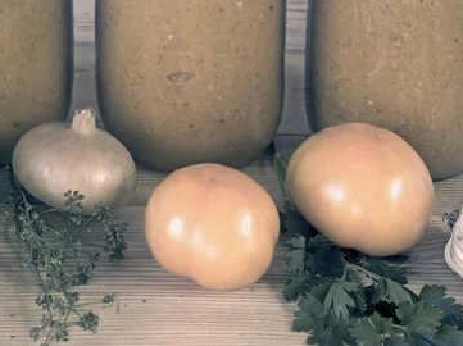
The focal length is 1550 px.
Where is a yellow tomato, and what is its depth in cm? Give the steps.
Position in the image: (362, 189)
Edges: (295, 153), (427, 224)
Span in pixels = √((427 - 295)² + (224 - 153)²) = 150 px
True span ≈ 7.3 cm
Depth = focal length × true span / span in pixels = 1550 × 7.3 / 150 = 75.4 cm
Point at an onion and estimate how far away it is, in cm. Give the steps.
Position in the image: (75, 164)
Edges: (13, 150), (135, 177)
Span in pixels = √((135 - 13)² + (177 - 150)²) = 125 px
True span ≈ 6.3 cm
Depth = focal length × true span / span in pixels = 1550 × 6.3 / 125 = 78.1 cm
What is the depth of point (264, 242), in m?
0.742
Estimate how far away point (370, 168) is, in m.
0.754
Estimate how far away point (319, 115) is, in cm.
85.0
